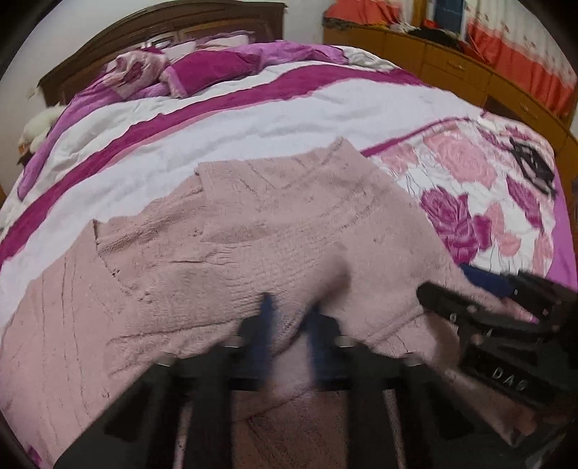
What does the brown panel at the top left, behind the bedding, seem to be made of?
It seems to be made of wood.

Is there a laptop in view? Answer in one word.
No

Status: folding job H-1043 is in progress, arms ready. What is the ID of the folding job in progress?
The folding job in progress is H-1043.

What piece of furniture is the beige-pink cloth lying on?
A bed

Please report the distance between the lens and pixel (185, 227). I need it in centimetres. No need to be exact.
Looks like 17 cm.

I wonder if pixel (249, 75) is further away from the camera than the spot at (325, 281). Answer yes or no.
yes

